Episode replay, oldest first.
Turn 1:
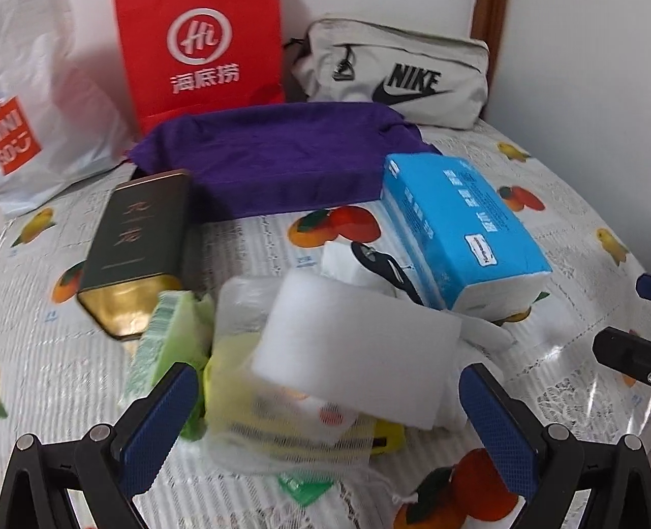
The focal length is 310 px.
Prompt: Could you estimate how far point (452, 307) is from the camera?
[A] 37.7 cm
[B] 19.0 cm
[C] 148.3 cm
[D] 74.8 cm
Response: [B]

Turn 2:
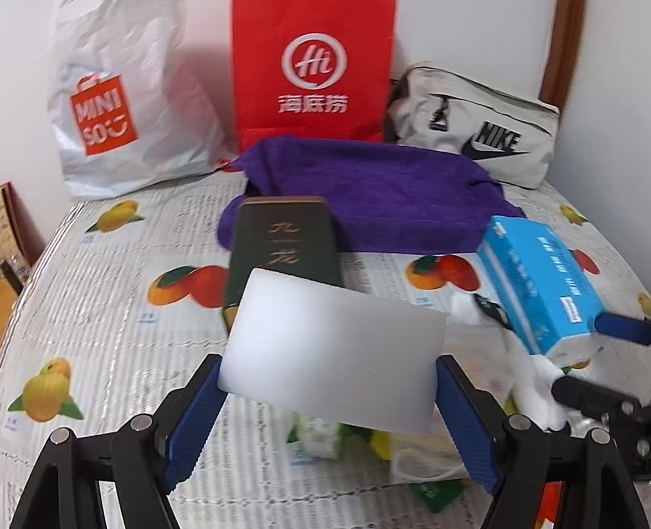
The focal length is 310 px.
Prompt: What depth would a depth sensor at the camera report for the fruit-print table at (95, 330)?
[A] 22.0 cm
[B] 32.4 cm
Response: [A]

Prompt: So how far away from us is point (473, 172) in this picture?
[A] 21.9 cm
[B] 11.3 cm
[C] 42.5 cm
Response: [C]

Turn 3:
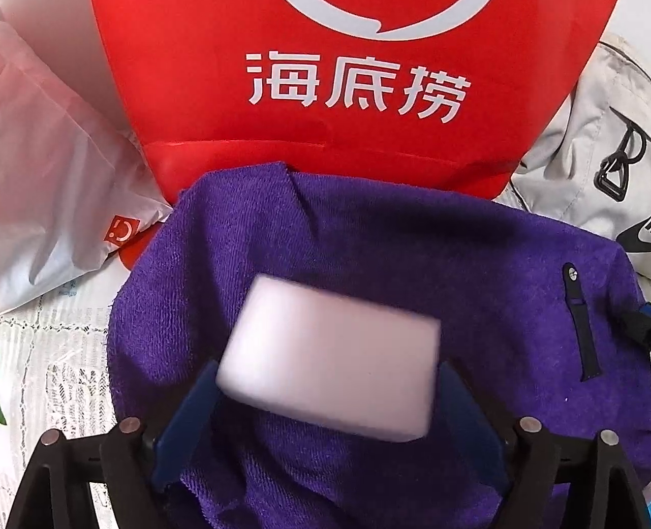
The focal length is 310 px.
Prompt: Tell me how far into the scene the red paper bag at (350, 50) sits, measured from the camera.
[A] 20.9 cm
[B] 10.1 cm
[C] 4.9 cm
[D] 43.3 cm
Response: [B]

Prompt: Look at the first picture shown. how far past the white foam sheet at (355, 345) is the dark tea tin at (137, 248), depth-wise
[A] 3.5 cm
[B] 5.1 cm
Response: [B]

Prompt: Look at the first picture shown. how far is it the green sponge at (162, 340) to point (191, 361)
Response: 2.0 cm

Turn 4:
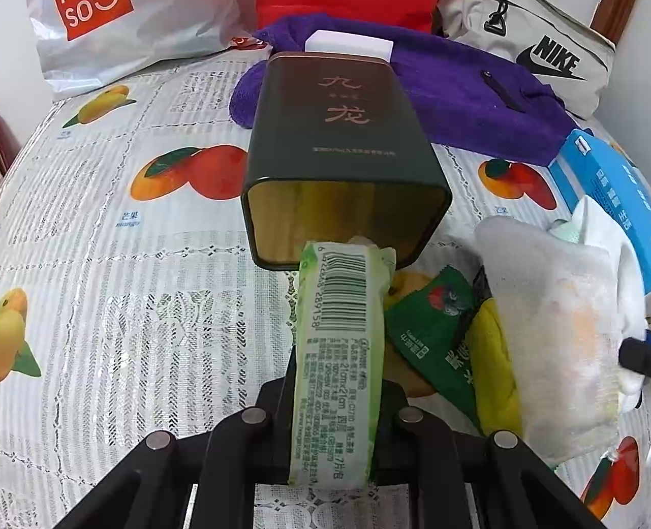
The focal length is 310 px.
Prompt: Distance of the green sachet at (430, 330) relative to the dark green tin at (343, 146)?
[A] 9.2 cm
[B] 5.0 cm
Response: [A]

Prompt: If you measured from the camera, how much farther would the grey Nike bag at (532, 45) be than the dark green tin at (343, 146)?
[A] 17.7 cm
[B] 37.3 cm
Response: [A]

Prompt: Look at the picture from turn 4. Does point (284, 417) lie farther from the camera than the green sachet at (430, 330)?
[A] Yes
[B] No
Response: [B]

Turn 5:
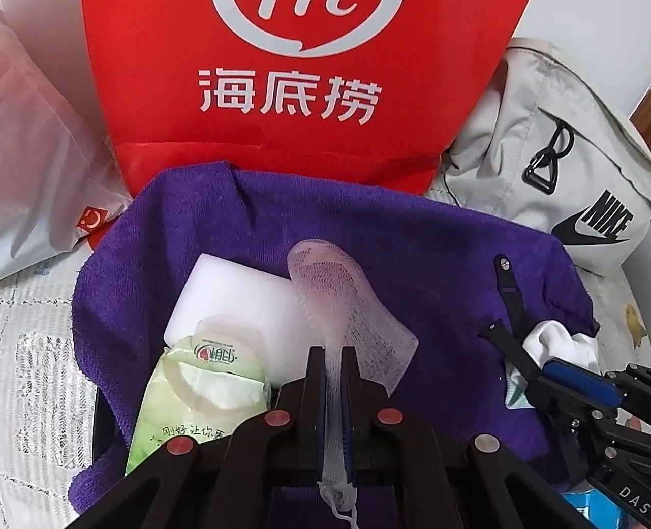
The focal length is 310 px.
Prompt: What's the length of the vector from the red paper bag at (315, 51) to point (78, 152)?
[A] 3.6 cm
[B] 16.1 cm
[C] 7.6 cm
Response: [B]

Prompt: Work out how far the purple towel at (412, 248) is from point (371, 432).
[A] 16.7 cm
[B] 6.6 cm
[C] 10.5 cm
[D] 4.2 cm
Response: [A]

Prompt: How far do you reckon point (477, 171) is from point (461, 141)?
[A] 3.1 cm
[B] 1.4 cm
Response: [A]

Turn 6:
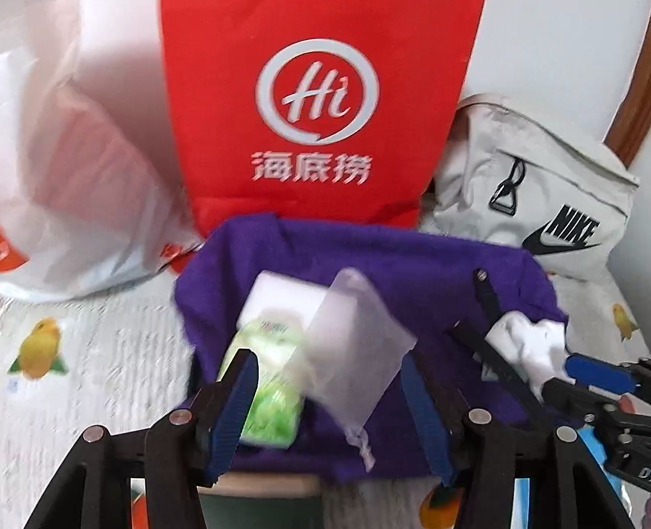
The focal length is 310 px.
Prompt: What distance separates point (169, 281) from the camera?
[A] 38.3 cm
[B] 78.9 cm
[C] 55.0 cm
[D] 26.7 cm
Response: [D]

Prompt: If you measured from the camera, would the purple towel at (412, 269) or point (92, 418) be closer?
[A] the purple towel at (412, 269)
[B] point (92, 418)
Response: [B]

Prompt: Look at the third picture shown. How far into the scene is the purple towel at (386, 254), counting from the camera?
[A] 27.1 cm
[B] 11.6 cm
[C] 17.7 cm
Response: [C]

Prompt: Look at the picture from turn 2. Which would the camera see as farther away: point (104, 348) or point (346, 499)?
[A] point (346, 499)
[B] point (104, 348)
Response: [B]

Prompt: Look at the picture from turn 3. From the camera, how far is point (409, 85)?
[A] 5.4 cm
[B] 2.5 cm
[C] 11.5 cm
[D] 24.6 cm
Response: [C]

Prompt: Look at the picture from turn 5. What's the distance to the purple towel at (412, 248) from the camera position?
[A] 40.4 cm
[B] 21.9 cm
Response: [B]

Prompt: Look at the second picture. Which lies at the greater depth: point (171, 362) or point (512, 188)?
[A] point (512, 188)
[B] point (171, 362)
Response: [A]

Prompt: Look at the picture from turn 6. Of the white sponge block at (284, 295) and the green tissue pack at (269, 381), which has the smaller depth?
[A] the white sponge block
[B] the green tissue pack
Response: [B]

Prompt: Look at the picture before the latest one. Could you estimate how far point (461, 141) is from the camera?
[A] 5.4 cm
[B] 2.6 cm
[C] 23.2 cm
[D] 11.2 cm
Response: [C]

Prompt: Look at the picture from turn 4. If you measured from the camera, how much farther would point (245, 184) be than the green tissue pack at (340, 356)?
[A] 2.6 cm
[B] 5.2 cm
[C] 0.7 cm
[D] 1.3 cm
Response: [A]

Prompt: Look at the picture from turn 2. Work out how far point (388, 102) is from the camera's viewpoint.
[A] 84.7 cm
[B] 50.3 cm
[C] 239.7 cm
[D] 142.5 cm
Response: [B]

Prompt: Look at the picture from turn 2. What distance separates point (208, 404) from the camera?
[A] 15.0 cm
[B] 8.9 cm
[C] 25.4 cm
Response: [B]

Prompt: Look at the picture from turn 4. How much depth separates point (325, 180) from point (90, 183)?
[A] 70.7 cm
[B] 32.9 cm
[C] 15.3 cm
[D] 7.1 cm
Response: [D]

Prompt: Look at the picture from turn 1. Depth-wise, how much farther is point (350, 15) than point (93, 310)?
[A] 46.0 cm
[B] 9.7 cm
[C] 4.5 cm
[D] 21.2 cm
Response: [D]

